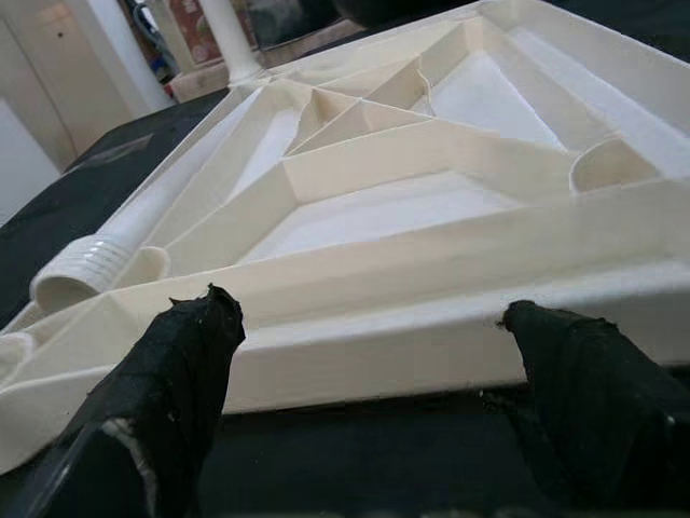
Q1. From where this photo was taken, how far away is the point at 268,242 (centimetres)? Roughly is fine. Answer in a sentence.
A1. The point at 268,242 has a depth from the camera of 23 centimetres.

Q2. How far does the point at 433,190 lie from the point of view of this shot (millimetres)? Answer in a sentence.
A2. Seen from the camera, the point at 433,190 lies at a depth of 223 millimetres.

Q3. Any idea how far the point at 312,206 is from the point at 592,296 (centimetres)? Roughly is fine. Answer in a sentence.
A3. The actual distance between the point at 312,206 and the point at 592,296 is close to 17 centimetres.

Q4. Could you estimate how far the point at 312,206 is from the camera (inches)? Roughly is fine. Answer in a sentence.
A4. In camera coordinates, the point at 312,206 has a depth of 10 inches.

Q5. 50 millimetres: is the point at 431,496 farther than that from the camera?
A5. yes

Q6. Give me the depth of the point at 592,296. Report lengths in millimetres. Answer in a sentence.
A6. Seen from the camera, the point at 592,296 lies at a depth of 107 millimetres.

